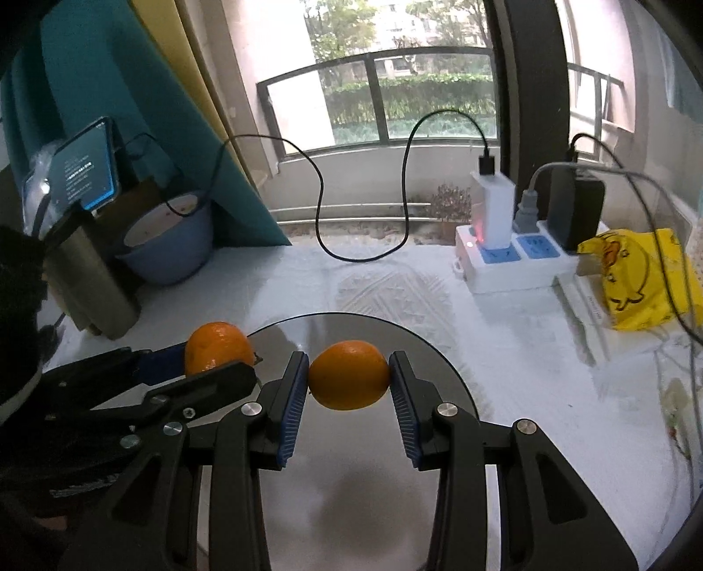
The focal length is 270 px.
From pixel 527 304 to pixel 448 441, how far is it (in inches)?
6.55

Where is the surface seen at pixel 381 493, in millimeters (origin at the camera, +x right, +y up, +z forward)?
(17, -106, 108)

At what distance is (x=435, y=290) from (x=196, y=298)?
254mm

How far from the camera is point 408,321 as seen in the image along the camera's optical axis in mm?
201

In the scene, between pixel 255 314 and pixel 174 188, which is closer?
pixel 255 314

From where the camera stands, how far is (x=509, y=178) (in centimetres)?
26.5

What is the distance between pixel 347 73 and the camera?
1287 mm

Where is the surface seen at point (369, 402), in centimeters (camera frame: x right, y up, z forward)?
(0.9, -5.0, 11.0)

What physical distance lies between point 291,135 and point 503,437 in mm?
2022

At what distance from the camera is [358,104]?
1426 millimetres

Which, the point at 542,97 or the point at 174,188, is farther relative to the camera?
the point at 174,188

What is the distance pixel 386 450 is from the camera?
0.13 metres

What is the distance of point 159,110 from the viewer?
197 mm

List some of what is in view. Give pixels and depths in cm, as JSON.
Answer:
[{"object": "smooth orange", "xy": [349, 374], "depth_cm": 10.4}]

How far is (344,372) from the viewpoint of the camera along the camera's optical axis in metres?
0.10

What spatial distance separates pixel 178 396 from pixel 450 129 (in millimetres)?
1835

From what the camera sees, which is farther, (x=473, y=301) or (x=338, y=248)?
(x=338, y=248)

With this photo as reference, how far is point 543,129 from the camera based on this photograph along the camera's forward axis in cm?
18.8
